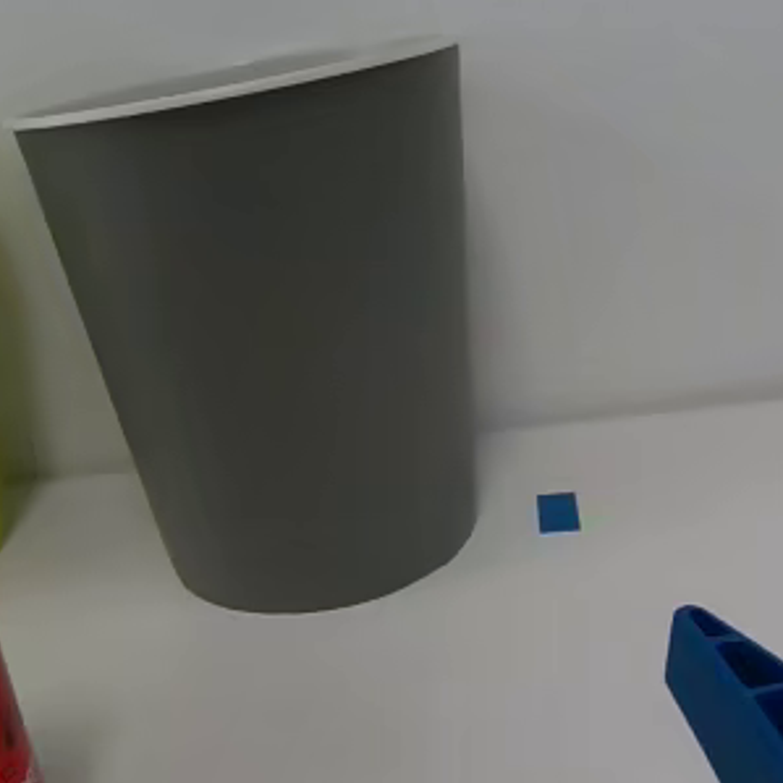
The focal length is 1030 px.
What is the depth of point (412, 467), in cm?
45.1
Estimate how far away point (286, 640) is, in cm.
43.9
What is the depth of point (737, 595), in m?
0.412
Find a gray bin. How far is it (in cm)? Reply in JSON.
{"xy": [276, 310], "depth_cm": 40.4}
